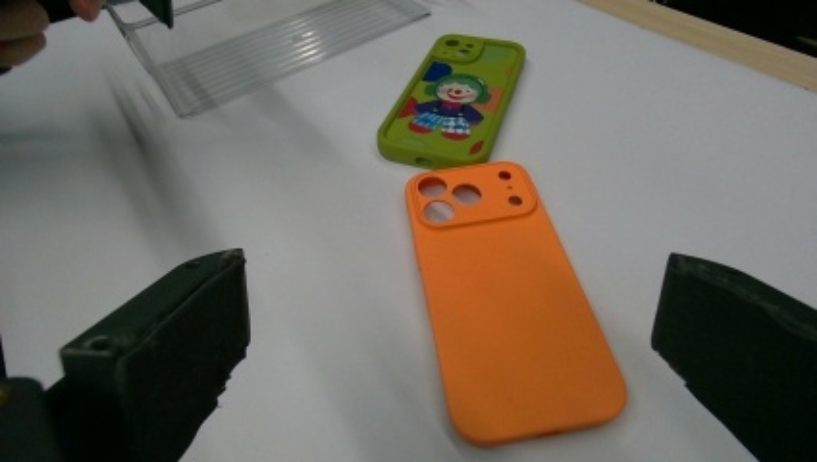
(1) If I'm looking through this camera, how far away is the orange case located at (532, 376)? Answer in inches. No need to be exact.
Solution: ~7 inches
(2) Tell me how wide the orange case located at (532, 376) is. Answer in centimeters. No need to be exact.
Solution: ~7 centimeters
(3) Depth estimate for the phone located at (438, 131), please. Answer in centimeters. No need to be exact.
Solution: ~28 centimeters
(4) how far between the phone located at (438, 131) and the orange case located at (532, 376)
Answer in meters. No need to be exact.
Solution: ~0.17 meters
